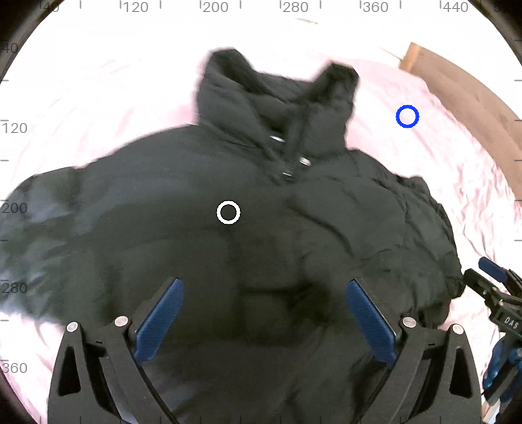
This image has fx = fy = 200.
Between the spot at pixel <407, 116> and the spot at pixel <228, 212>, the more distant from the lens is the spot at pixel <407, 116>.
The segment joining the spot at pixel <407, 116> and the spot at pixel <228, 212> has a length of 77.2 centimeters.
